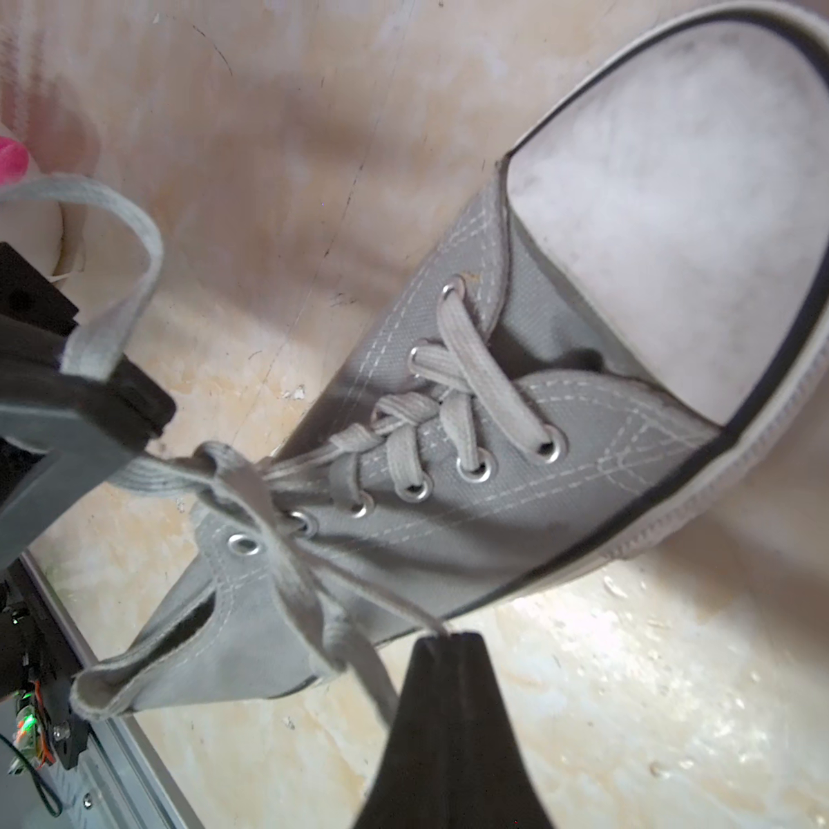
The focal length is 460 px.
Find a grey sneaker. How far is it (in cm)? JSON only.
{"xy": [603, 347], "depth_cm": 9.4}
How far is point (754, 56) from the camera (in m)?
0.08
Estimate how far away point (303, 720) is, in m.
0.21
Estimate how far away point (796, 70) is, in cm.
7.7
